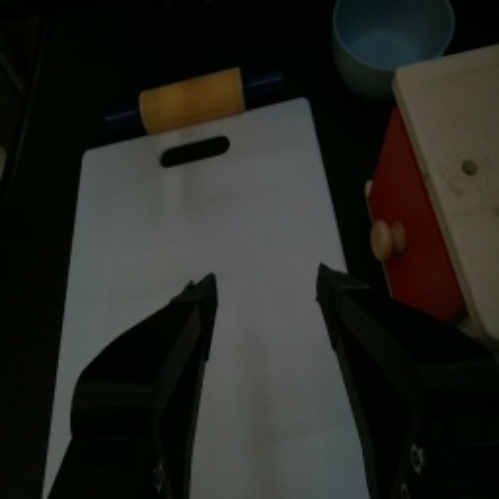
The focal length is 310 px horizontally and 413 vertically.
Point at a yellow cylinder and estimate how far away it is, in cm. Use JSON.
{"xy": [219, 94], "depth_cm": 32.0}
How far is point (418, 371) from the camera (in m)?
0.07
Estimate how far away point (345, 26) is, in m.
0.34
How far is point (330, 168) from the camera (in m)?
0.31
